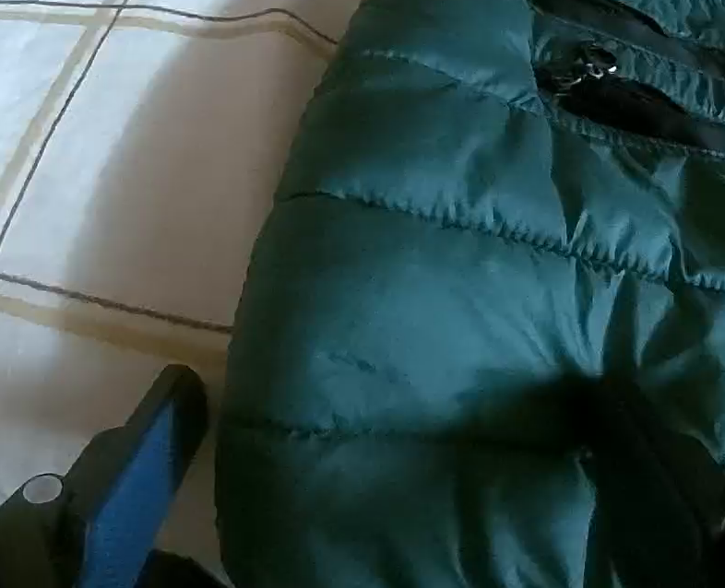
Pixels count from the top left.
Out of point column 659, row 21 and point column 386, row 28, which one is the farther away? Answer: Point column 659, row 21.
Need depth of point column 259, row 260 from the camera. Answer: 10.9 centimetres.
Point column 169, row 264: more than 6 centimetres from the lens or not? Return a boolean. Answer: True
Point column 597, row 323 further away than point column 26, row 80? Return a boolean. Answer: False
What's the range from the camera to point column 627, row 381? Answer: 10.0 centimetres.
